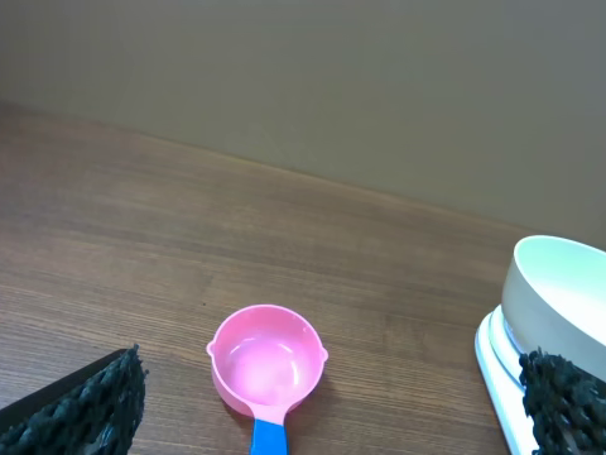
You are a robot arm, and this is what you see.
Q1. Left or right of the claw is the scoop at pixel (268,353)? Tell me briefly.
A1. Relative to my fingers, the scoop at pixel (268,353) is on my left.

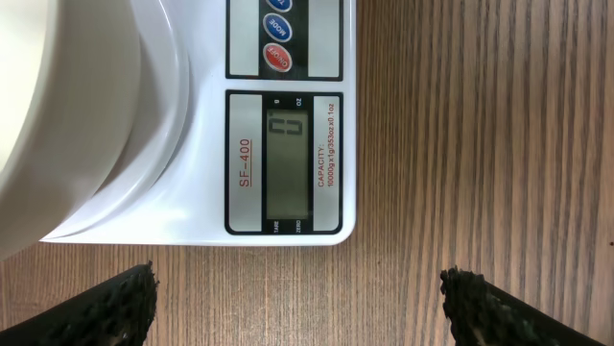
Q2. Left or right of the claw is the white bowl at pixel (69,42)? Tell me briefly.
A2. Relative to my fingers, the white bowl at pixel (69,42) is on my left.

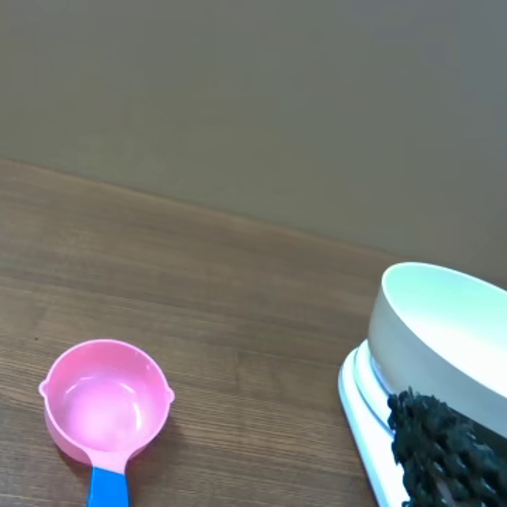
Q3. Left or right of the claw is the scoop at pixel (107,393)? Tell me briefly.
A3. Relative to my fingers, the scoop at pixel (107,393) is on my left.

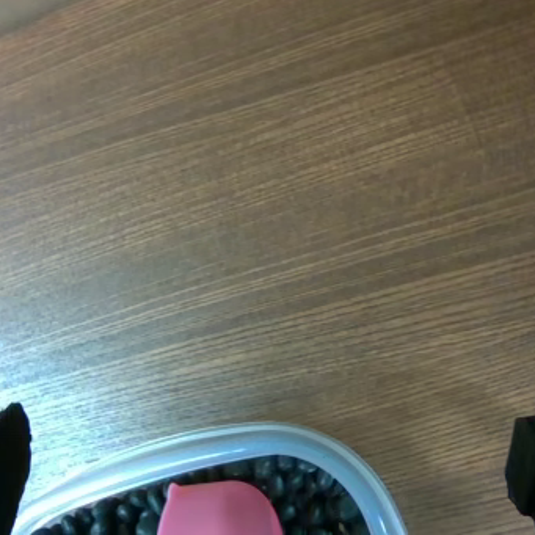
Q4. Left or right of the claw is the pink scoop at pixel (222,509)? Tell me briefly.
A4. Relative to my fingers, the pink scoop at pixel (222,509) is on my left.

